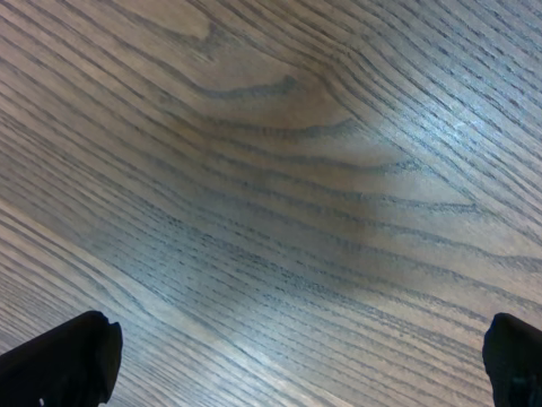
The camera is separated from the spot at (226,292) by 17.9 centimetres.
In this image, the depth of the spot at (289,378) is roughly 18.9 centimetres.
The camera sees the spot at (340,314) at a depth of 17.5 centimetres.
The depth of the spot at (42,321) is 19.8 centimetres.
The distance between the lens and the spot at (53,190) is 17.5 centimetres.
